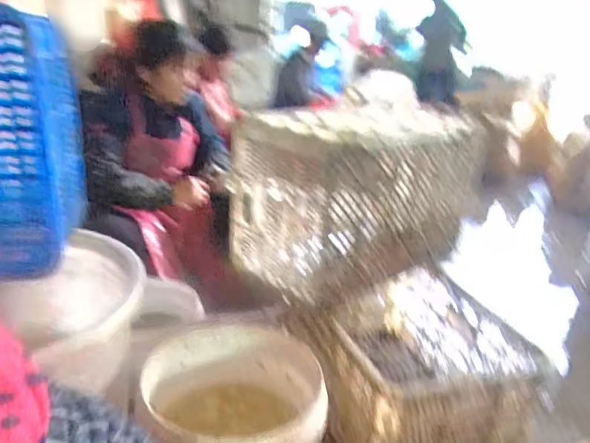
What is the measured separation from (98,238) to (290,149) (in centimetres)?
43.9

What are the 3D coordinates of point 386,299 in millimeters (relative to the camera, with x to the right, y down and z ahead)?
(296, 253, 1526)

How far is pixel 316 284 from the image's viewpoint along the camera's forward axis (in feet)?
3.603

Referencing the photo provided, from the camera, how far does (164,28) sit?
160.3 centimetres

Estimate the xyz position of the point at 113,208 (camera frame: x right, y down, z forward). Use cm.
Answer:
(-56.4, -4.0, 145.7)

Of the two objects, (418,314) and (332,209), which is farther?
(418,314)

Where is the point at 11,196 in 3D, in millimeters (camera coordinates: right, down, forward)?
(-564, -50, 933)

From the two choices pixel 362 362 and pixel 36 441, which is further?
pixel 362 362

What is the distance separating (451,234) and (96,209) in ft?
3.570

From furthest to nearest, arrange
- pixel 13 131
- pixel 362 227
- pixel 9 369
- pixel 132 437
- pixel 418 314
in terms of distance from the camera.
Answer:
pixel 418 314 > pixel 362 227 > pixel 13 131 > pixel 132 437 > pixel 9 369

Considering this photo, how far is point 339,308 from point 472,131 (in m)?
0.716

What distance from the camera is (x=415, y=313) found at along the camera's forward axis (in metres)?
1.499

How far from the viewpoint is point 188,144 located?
165.5 cm

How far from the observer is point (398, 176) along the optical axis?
1.121 m

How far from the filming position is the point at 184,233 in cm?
164.2

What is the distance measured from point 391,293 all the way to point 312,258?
0.491 m

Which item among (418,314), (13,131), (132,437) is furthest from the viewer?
(418,314)

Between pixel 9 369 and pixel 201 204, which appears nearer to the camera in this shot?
pixel 9 369

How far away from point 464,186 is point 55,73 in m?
1.035

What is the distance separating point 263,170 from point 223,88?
1.321m

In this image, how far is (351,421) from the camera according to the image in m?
1.039

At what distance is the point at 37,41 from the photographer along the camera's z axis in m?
0.762

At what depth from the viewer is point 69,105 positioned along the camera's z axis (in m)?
0.864
